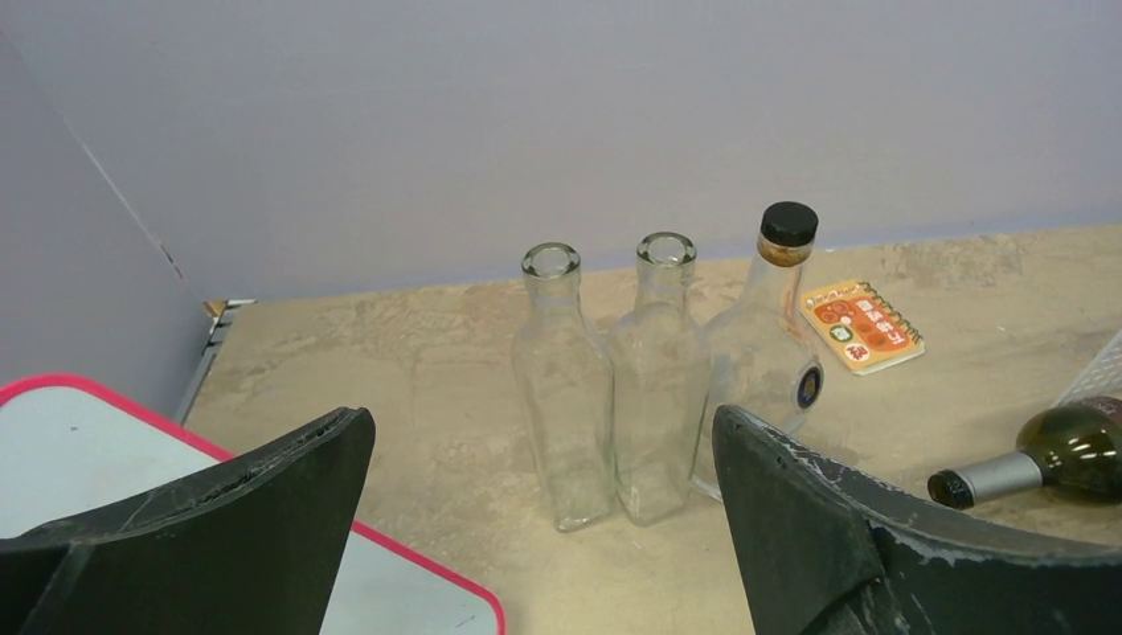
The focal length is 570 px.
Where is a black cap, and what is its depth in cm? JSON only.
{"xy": [789, 228], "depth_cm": 29.8}
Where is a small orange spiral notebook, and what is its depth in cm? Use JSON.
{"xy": [875, 340], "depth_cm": 55.2}
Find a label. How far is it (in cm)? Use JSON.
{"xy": [807, 389], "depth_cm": 36.3}
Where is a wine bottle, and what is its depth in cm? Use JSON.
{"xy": [1065, 457], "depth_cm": 39.6}
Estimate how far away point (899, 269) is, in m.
0.631
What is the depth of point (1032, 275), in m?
0.611
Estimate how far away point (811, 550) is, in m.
0.087
